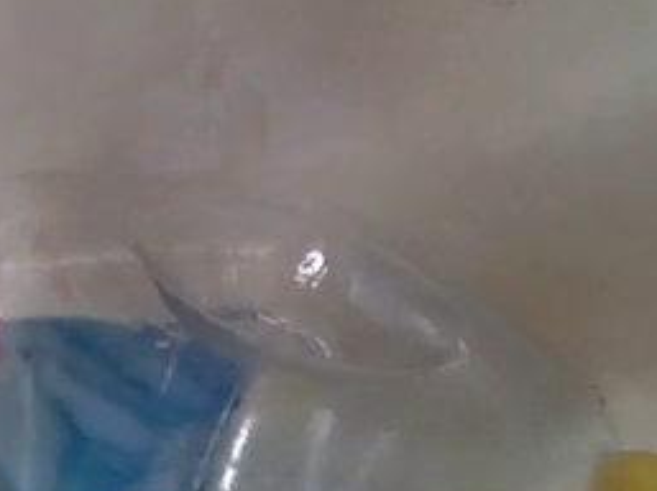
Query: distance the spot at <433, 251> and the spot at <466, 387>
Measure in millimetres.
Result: It's about 15 millimeters.
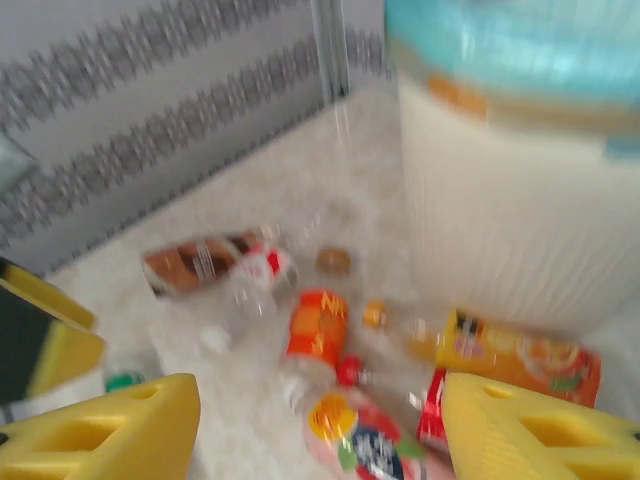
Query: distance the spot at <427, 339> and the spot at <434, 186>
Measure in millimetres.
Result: It's about 148 millimeters.
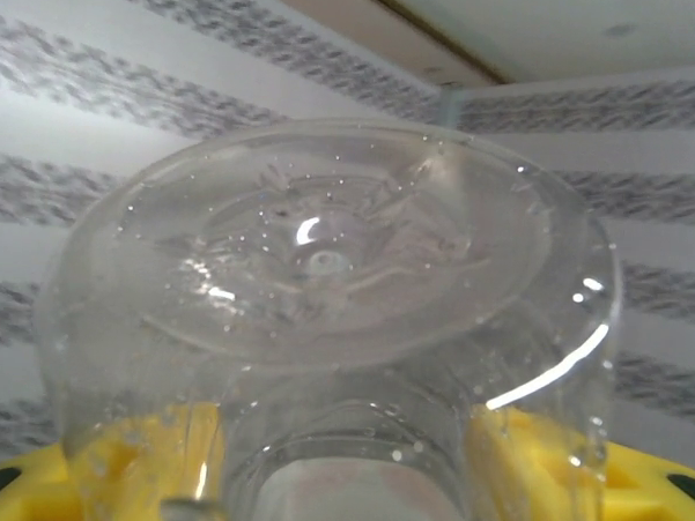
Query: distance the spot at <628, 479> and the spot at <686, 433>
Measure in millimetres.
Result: It's about 744 millimeters.
